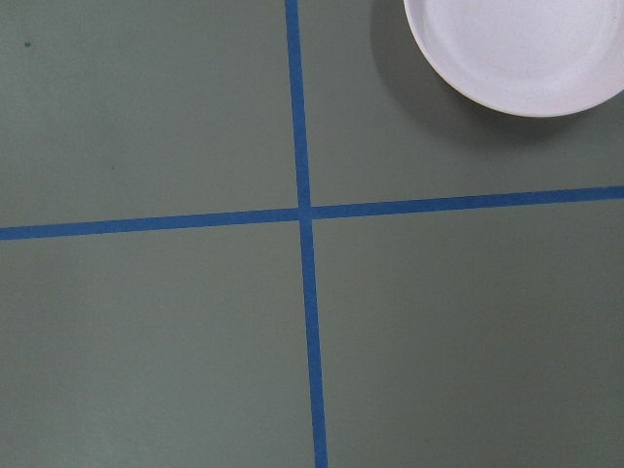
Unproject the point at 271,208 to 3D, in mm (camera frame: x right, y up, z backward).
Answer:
(-32, 22, -363)

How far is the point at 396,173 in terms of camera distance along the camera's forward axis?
35.9 cm

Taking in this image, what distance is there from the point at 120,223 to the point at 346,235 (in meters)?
0.183

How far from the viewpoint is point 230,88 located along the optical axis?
1.197 ft

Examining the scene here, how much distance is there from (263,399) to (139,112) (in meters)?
0.252

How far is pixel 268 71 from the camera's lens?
364mm

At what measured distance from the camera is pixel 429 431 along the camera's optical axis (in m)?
0.356

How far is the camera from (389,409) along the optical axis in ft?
1.173

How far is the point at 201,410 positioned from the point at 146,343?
70mm

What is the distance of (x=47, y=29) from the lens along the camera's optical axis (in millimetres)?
371

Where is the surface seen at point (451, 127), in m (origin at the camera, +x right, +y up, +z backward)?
(0.110, 0.086, -0.357)

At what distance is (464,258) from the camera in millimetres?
356

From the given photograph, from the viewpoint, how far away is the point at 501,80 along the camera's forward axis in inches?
13.81

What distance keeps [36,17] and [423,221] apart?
1.178 ft

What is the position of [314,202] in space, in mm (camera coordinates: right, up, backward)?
(2, 27, -361)

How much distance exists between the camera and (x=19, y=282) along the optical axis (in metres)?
0.369

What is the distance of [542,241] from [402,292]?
0.117m
